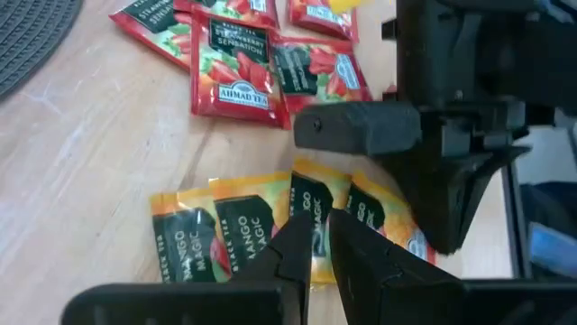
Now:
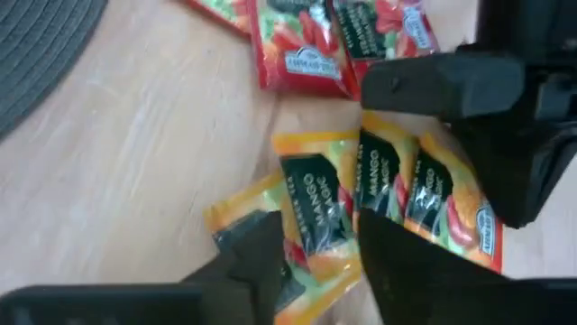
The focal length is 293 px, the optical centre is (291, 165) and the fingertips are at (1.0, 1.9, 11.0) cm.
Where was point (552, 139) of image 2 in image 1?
[458, 173]
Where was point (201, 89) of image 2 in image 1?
[140, 112]
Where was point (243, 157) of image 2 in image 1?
[172, 173]
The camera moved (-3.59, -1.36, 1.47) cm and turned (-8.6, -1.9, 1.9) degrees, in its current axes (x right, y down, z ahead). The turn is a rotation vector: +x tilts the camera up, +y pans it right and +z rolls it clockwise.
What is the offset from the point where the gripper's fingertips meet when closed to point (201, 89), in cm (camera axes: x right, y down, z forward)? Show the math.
Match in image 1: (140, 112)
Lens distortion: small
Without the rotation = (140, 112) rotated by (8.6, 1.9, -1.9) degrees = (144, 71)
Parallax in x = 144 − 201 = -57 px
Pixels from centre = 144 − 291 = -147 px
Depth = (focal length × move right − pixels from centre × move ahead) ÷ parallax = (293 × (-3.59) − (-147) × 1.47) ÷ (-57) = (-1051.87 − (-216.09)) ÷ (-57) = -835.78 ÷ (-57) = 14.7 cm
Right of the camera = (x − centre x) × depth ÷ focal length = (201 − 291) × 14.7 ÷ 293 = -4.5 cm
Down from the camera = (y − centre y) × depth ÷ focal length = (89 − 165) × 14.7 ÷ 293 = -3.8 cm
Offset = (right, down, depth) − fingertips = (-4.5, -3.8, 14.7) − (1.0, 1.9, 11.0) = (-5.5, -5.7, 3.7) cm
Between the fingers? no
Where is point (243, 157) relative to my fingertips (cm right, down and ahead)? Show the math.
Match in image 1: (172, 173)
Lens distortion: small
Without the rotation = (172, 173) rotated by (8.6, 1.9, -1.9) degrees = (182, 133)
Parallax in x = 182 − 243 = -61 px
Pixels from centre = 182 − 291 = -109 px
Depth = (focal length × move right − pixels from centre × move ahead) ÷ parallax = (293 × (-3.59) − (-109) × 1.47) ÷ (-61) = (-1051.87 − (-160.23)) ÷ (-61) = -891.64 ÷ (-61) = 14.6 cm
Right of the camera = (x − centre x) × depth ÷ focal length = (243 − 291) × 14.6 ÷ 293 = -2.4 cm
Down from the camera = (y − centre y) × depth ÷ focal length = (157 − 165) × 14.6 ÷ 293 = -0.4 cm
Offset = (right, down, depth) − fingertips = (-2.4, -0.4, 14.6) − (1.0, 1.9, 11.0) = (-3.4, -2.3, 3.6) cm
Between the fingers? no
